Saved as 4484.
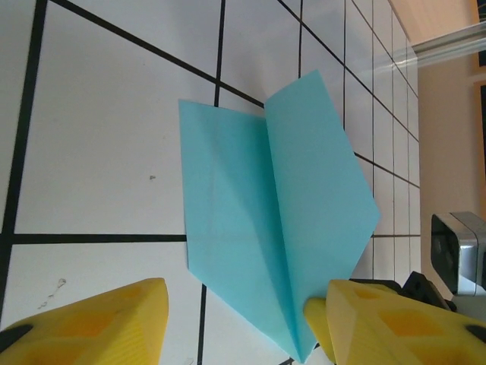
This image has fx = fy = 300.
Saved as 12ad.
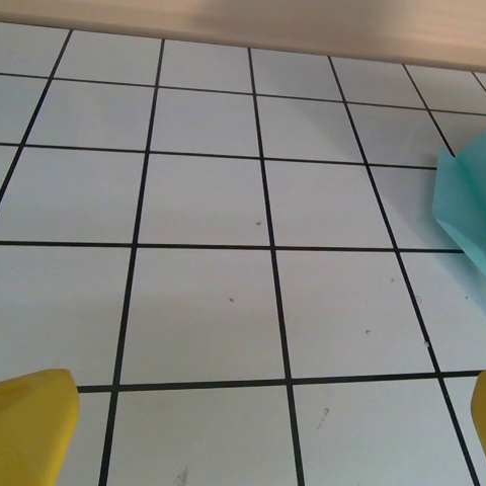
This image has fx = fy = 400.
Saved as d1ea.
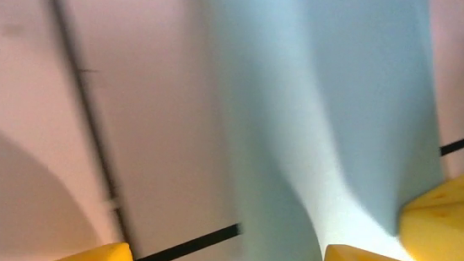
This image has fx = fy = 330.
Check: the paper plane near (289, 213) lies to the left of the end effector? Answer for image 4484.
Nope

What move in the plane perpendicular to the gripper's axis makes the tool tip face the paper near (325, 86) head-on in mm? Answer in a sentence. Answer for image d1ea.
Slide 34 mm to the right and 37 mm up.

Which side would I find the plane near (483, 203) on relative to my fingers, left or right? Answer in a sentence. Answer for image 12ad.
Pretty sure it's right.

